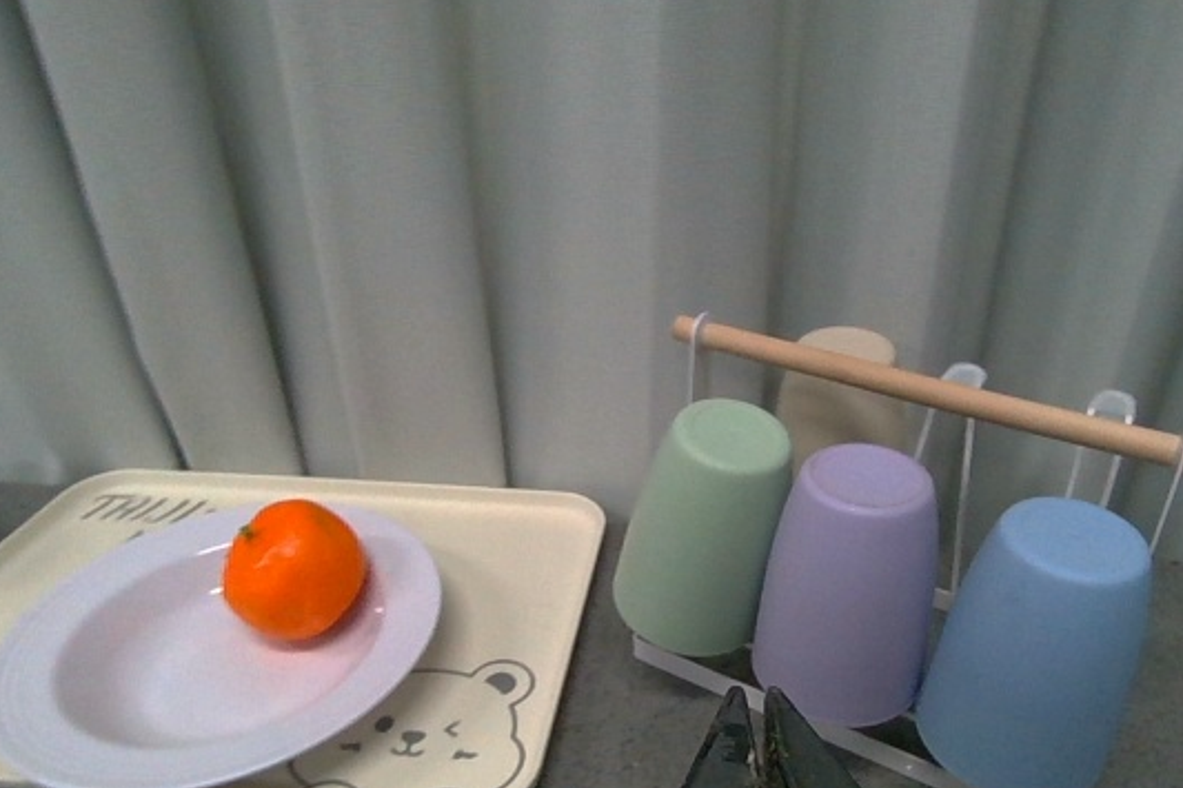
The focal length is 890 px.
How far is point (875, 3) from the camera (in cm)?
44.2
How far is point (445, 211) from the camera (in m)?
0.498
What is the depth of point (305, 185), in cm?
48.6
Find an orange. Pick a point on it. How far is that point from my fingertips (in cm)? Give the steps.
Where the fingertips would meet: at (729, 711), depth ~ 10.0 cm
Orange: at (296, 562), depth ~ 45.7 cm
Forward = object depth - fingertip depth = 45.7 - 10.0 = 35.7 cm
Right of the fingertips ~ -19.7 cm
Down from the fingertips ~ 0.4 cm
Distance = sqrt(forward**2 + right**2 + down**2) = sqrt(35.7**2 + (-19.7)**2 + 0.4**2) = 40.8 cm
